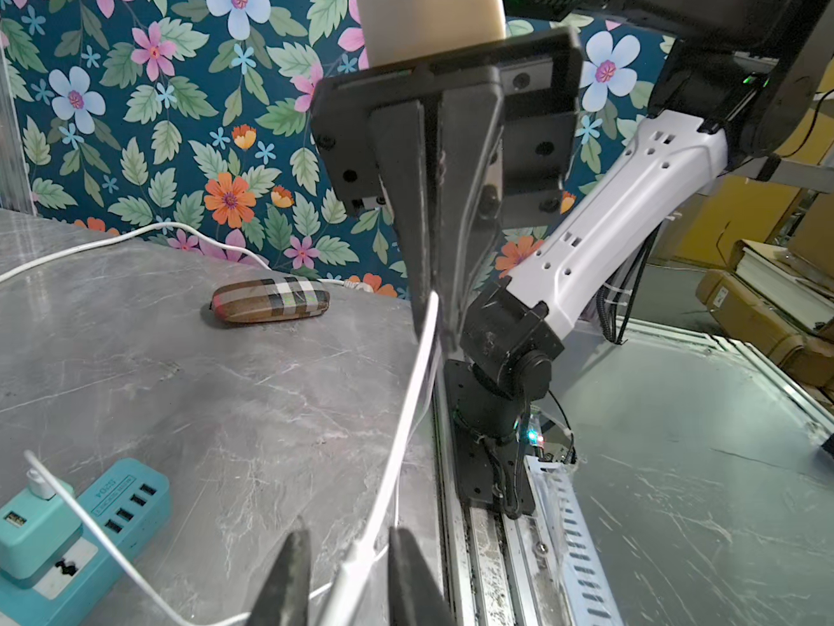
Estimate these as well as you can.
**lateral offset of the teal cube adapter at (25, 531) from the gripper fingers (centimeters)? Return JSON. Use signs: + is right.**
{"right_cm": -18.6}

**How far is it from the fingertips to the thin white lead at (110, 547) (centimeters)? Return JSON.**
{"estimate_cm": 26.4}

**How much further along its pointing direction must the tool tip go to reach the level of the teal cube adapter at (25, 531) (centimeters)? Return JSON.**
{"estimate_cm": 10.0}

